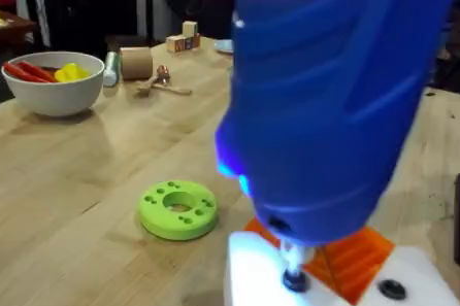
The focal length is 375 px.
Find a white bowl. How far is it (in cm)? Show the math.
Location: (61, 88)
Endpoints: (8, 84), (101, 84)
Apparent size = 101 - 8 = 93 px
Physical size ~ 13.4 cm
Depth = focal length * physical size / apparent size = 375 * 13.4 / 93 = 54.0 cm
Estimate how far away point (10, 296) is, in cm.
33.2
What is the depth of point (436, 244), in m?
0.43
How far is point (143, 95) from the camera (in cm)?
71.0
